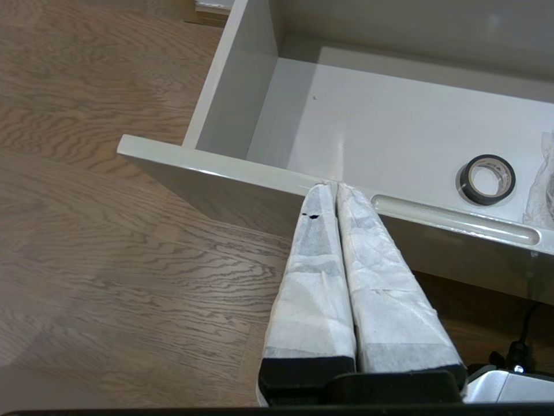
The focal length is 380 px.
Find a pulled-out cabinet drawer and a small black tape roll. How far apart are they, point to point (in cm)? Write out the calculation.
Pulled-out cabinet drawer: pixel (337, 101), depth ≈ 54.9 cm
Small black tape roll: pixel (493, 162), depth ≈ 49.1 cm
Offset in the image plane ≈ 22.2 cm
Depth offset = 54.9 − 49.1 = 5.8 cm
Total distance = √(offset in the image plane² + depth offset²) = √(22.2² + 5.8²) = 22.9 cm
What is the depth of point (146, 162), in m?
0.332
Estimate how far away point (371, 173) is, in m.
0.515
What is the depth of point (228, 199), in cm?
38.9
